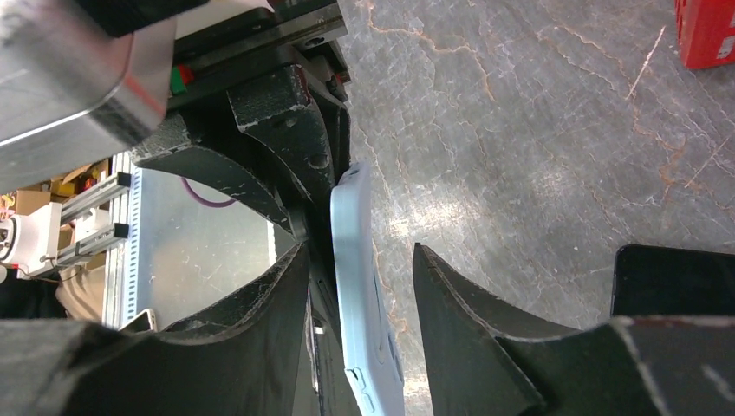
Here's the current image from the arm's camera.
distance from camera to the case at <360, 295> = 15.5 centimetres
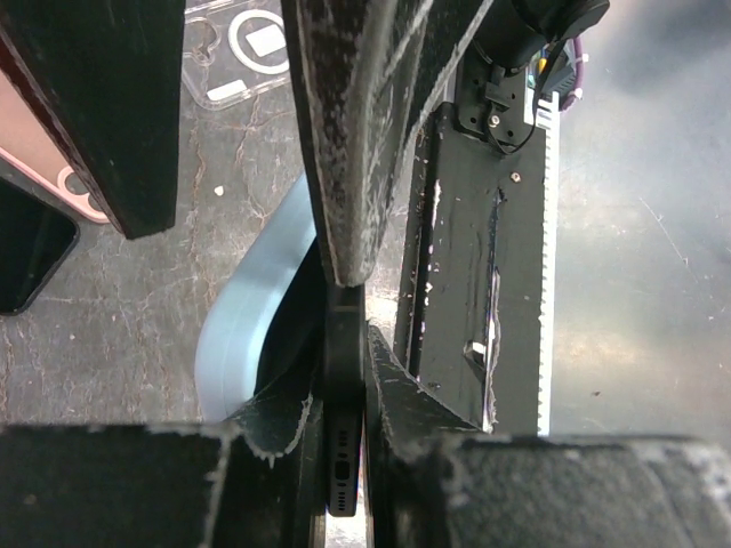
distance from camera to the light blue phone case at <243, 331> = 8.7 centimetres
